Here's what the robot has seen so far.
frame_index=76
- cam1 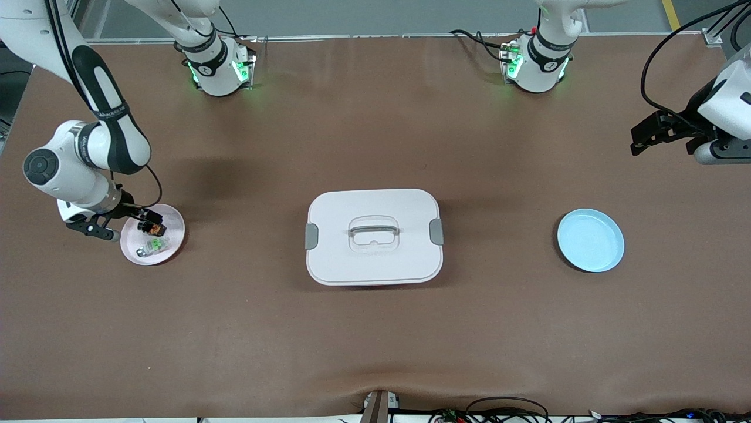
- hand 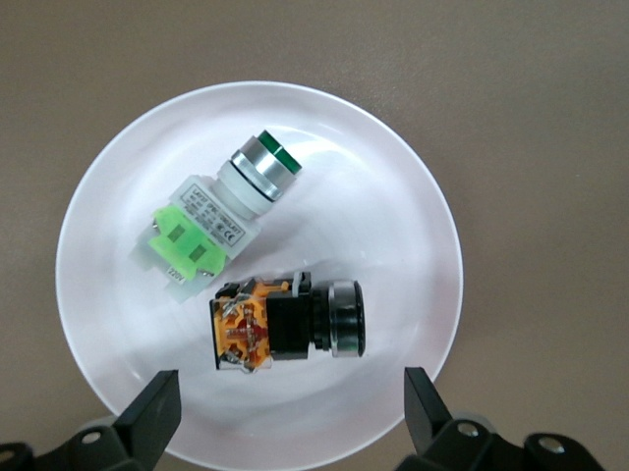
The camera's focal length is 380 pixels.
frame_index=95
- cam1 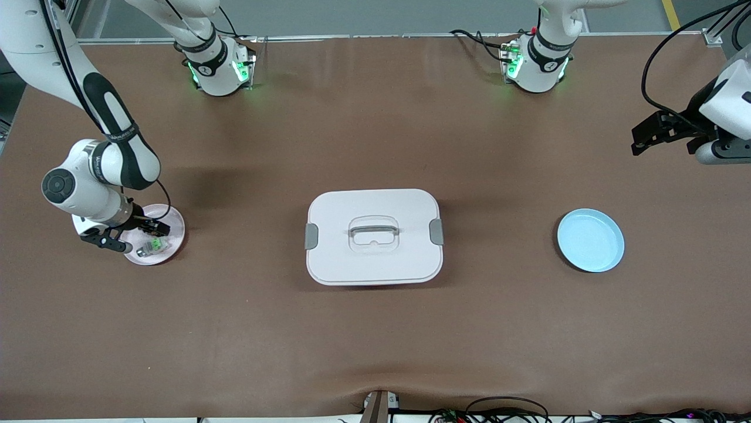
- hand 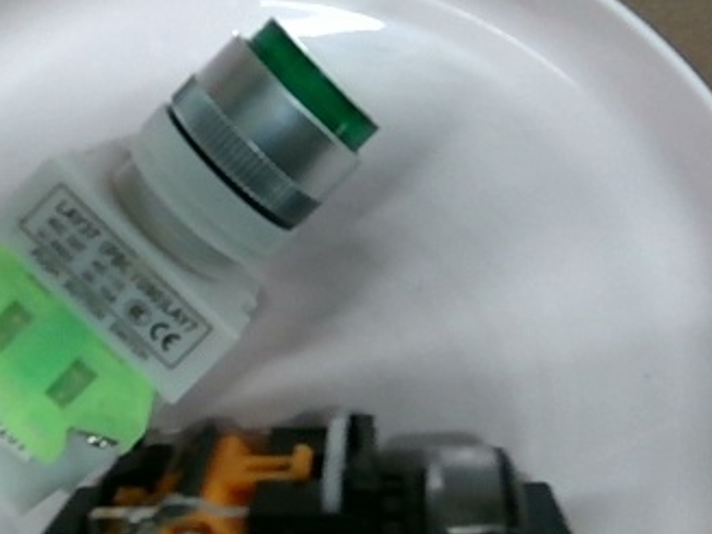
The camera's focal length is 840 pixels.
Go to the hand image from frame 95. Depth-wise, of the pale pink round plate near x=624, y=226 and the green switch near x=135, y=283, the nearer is the green switch.
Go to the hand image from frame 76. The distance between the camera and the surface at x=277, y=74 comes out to 7.0 inches.
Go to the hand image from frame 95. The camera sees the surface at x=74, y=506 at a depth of 5.7 inches.
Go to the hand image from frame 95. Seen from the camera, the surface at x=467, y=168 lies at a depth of 5.5 inches.
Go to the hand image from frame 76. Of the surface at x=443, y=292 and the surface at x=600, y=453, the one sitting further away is the surface at x=600, y=453.
